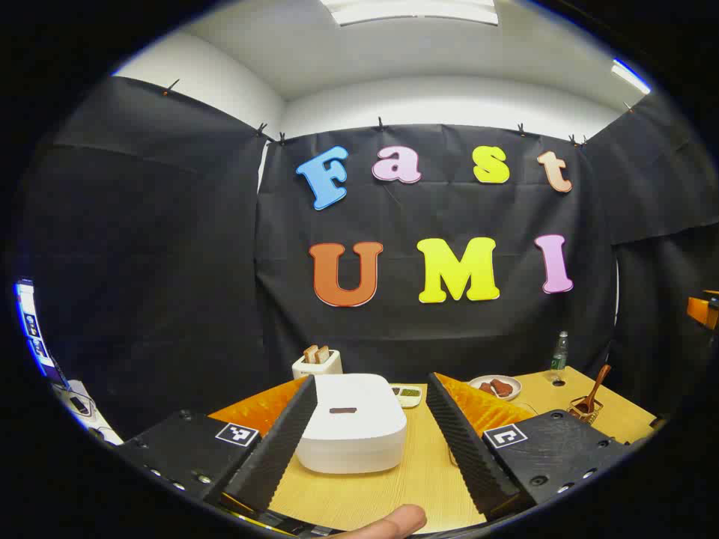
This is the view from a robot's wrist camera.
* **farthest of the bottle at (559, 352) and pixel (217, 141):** Pixel (217, 141)
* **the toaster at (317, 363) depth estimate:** 0.697 metres
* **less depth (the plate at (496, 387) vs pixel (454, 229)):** The plate at (496, 387)
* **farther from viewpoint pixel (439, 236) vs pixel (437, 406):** Pixel (439, 236)
